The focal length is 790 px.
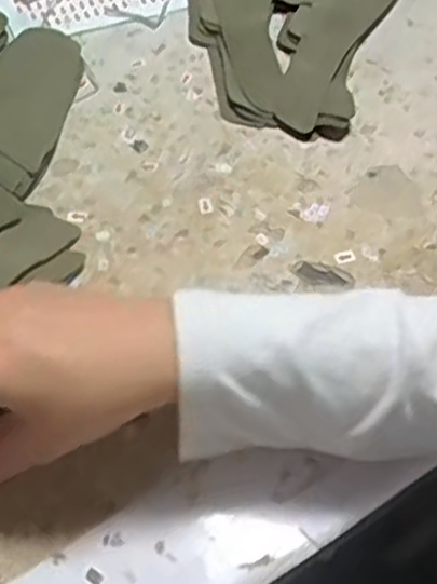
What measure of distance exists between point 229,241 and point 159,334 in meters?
0.144

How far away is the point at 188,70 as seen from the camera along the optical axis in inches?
20.44

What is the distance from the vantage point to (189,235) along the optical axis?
1.459 ft

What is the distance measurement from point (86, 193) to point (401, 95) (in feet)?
0.718

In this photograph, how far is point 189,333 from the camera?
1.023ft

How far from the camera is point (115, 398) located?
30.6 cm

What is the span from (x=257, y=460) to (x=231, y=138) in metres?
0.211

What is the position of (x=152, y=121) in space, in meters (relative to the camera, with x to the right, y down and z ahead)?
(-0.042, -0.108, 0.494)

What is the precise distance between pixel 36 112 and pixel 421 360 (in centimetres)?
27.8

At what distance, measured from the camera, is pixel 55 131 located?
1.532 feet

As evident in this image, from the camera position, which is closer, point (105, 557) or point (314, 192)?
point (105, 557)

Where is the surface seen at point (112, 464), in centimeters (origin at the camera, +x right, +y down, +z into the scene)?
(-4.9, 7.9, 36.4)

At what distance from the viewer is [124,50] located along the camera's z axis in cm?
53.0

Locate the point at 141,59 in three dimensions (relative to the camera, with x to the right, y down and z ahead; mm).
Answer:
(-52, -157, 525)

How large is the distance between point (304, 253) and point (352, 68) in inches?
6.38

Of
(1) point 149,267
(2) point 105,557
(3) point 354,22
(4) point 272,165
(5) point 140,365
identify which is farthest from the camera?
(3) point 354,22

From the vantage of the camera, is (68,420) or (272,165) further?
(272,165)

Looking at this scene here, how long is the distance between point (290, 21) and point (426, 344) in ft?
0.992

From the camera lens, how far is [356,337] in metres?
0.324

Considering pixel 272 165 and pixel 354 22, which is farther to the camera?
pixel 354 22

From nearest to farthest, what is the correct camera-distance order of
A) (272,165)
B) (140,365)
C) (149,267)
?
(140,365)
(149,267)
(272,165)

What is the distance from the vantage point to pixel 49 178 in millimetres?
461

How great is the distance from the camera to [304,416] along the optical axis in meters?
0.327
